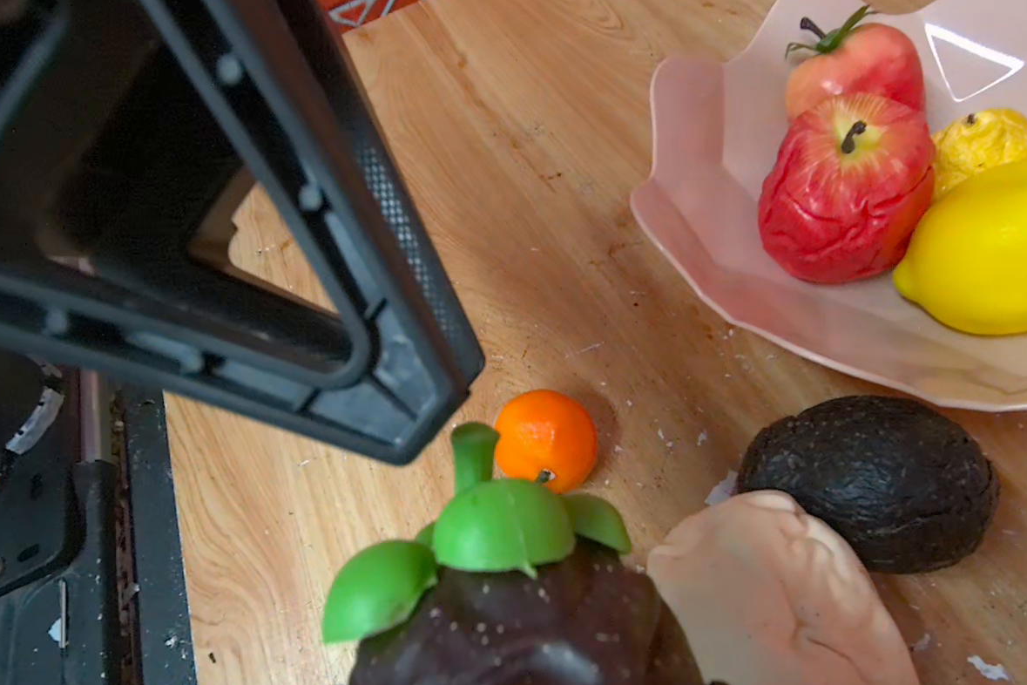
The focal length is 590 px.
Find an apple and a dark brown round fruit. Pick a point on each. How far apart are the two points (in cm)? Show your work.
Apple: pixel (847, 187), depth ≈ 24.0 cm
Dark brown round fruit: pixel (875, 464), depth ≈ 19.2 cm
Difference in the image plane ≈ 10.1 cm
Depth difference = 24.0 − 19.2 = 4.8 cm
Straight-line distance = √(difference in the image plane² + depth difference²) = √(10.1² + 4.8²) = 11.2 cm
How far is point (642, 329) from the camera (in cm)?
30.3
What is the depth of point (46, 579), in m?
0.283
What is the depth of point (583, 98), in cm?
41.2
